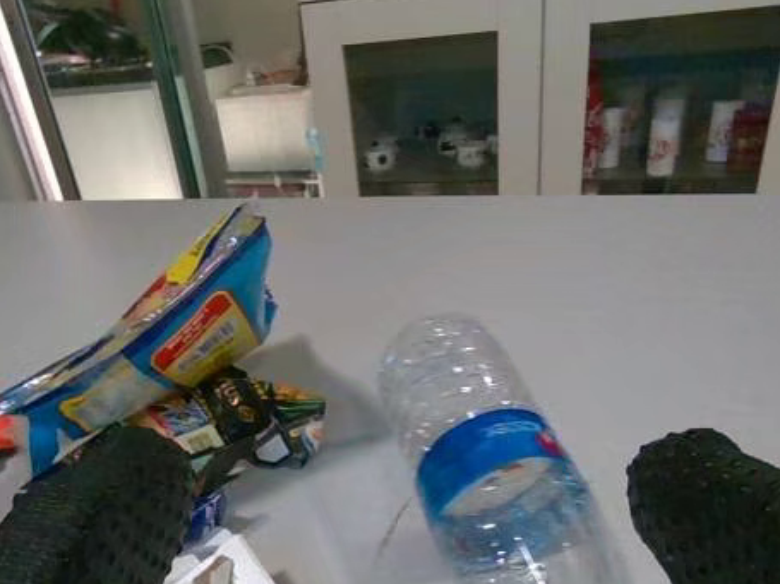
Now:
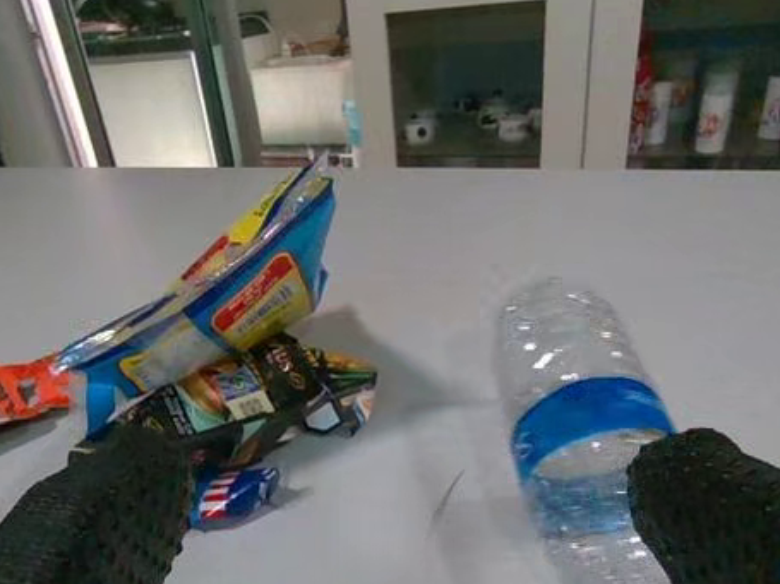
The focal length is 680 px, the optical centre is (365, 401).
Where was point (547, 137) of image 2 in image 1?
[504, 163]
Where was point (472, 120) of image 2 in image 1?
[431, 147]
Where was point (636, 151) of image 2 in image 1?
[591, 175]
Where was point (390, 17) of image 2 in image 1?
[347, 49]
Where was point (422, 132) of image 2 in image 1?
[383, 159]
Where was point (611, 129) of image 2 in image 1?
[565, 154]
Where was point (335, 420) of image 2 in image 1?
[284, 452]
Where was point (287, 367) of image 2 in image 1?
[235, 401]
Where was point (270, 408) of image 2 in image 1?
[219, 442]
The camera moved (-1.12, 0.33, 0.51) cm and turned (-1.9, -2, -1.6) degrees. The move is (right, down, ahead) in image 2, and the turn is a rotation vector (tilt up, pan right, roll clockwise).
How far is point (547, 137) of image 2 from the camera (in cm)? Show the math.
Same point in image 1: (504, 163)
Lens distortion: small
With the camera's turn undone = (504, 163) rotated by (1.9, 2, 1.6) degrees = (538, 140)
Disparity in x = 538 - 547 = -9 px, too small to triangulate
Depth: about 95.0 cm
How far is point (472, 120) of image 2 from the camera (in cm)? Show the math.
Same point in image 1: (431, 147)
Lens distortion: small
With the camera's turn undone = (431, 147) rotated by (1.9, 2, 1.6) degrees = (464, 122)
Disparity in x = 464 - 472 = -8 px, too small to triangulate
Depth: about 100.8 cm
